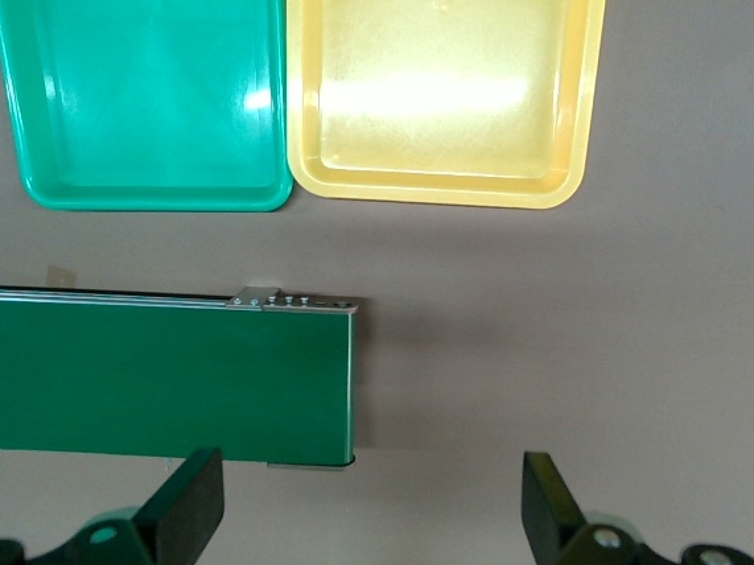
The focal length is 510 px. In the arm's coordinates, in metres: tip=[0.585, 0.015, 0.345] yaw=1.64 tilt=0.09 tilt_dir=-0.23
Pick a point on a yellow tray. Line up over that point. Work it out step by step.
Yellow tray: at (441, 78)
Spot straight below the gripper: (406, 267)
Gap right in the image ≈ 0.034 m
Gap up in the image ≈ 0.175 m
Image right, in the arm's axes = (cos(yaw), sin(yaw)) = (cos(1.64), sin(1.64)) = (-0.069, 0.998)
Image up, in the arm's axes = (-sin(yaw), cos(yaw)) = (-0.998, -0.069)
Move = gap right * image right + gap up * image up = 0.034 * (-0.069, 0.998) + 0.175 * (-0.998, -0.069) = (-0.177, 0.022) m
Target = tip + move = (0.585, 0.015) + (-0.177, 0.022) = (0.408, 0.037) m
Length of the move = sqrt((-0.177)^2 + 0.022^2) = 0.178 m
Already lined up (within 0.02 m)? 0.178 >= 0.02, so no
